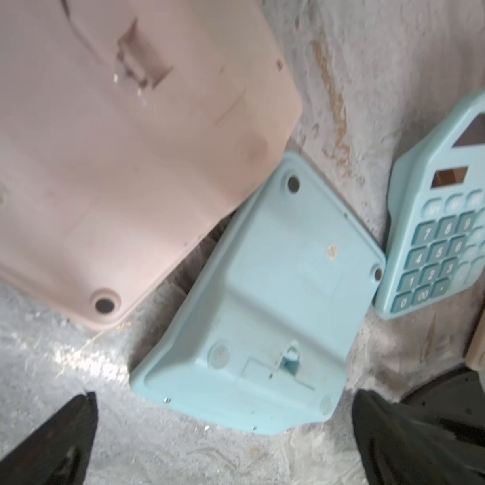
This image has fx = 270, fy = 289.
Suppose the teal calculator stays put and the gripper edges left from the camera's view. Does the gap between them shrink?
no
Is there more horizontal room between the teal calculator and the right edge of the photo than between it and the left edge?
no
